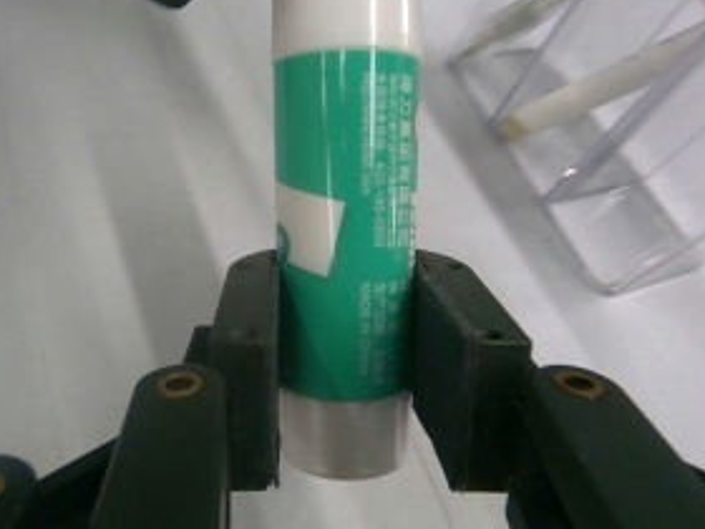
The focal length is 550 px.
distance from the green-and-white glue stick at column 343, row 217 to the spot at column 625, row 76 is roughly 14 centimetres
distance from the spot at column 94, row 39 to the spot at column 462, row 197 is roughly 15 centimetres
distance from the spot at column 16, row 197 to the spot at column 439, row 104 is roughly 17 centimetres
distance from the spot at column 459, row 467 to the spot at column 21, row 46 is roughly 21 centimetres
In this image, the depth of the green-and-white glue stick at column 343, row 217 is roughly 9 centimetres.
